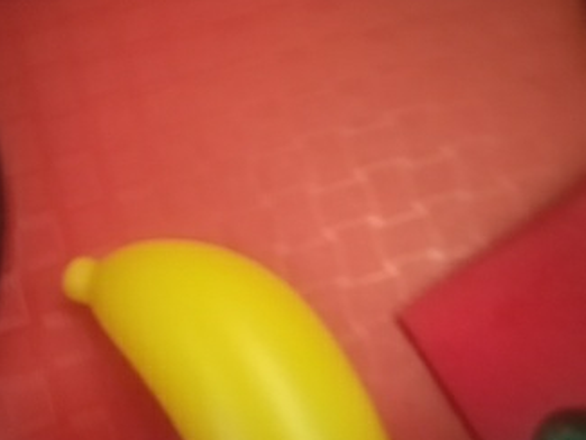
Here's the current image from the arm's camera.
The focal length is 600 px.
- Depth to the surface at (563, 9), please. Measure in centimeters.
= 11.4
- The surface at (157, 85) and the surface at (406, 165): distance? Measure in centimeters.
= 4.4
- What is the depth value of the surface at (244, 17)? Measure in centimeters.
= 10.7
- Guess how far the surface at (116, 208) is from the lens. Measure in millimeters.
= 96
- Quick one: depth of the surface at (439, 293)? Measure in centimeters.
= 9.4
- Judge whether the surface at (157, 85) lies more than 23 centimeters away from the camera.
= No.
